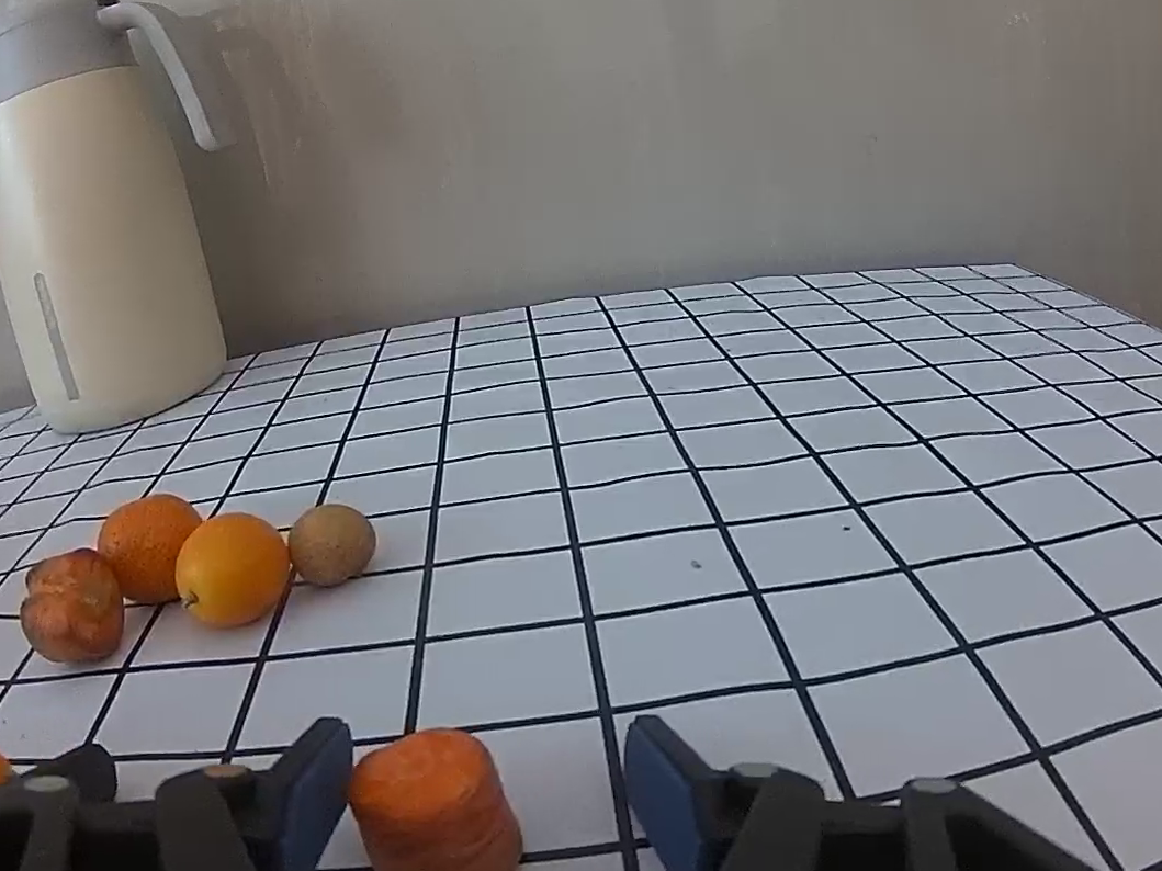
Operator: If y counts upward from the bottom of the image, does min(y of the cream thermos jug, y of the orange seen at 236,568) equal the y of the cream thermos jug?
Robot: no
Operator: If the items were numbered upward starting from the bottom of the picture, which of the orange seen at 236,568 or the cream thermos jug gets the smaller number?
Robot: the orange
Operator: If depth is the z coordinate along the optical axis, pointing away from the lens, is the depth of the cream thermos jug higher than that of the orange seen at 236,568?
Robot: yes
Operator: Starting at the camera, which would the arm touch after the shorter straight move, the cream thermos jug or the orange seen at 236,568?
Robot: the orange
